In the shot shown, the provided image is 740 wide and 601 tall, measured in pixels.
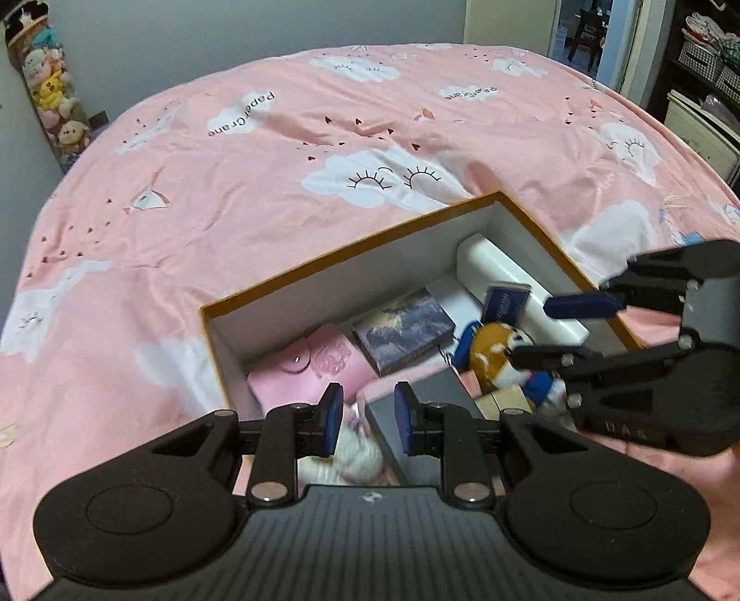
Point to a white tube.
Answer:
[504,277]

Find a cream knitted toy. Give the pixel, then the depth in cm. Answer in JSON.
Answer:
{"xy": [356, 453], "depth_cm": 23.4}

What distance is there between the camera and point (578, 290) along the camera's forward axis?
272 mm

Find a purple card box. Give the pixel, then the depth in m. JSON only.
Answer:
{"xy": [402, 333], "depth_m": 0.335}

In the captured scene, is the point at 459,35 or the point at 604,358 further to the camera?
the point at 459,35

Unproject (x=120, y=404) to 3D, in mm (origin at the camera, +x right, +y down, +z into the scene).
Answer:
(-204, 77, 218)

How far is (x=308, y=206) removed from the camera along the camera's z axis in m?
0.422

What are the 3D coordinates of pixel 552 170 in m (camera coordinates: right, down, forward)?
(0.247, -0.189, 0.397)

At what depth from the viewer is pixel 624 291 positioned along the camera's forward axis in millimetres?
163

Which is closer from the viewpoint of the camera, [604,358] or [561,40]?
[604,358]

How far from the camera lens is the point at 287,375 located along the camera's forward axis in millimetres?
315

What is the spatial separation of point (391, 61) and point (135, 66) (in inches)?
60.19

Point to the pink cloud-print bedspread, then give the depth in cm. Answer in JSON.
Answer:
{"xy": [277, 162], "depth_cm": 51.4}

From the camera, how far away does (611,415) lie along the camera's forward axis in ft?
0.362

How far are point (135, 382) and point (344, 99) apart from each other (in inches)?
25.84

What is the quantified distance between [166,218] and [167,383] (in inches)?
11.98

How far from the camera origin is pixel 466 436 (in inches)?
3.35

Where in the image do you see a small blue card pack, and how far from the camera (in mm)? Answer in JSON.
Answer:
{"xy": [506, 303], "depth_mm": 301}

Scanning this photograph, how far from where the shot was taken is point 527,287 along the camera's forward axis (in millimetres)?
283

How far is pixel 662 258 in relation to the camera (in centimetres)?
15.2

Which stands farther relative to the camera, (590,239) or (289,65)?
(289,65)

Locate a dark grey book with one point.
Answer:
(425, 397)

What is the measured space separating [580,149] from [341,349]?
48.8 centimetres
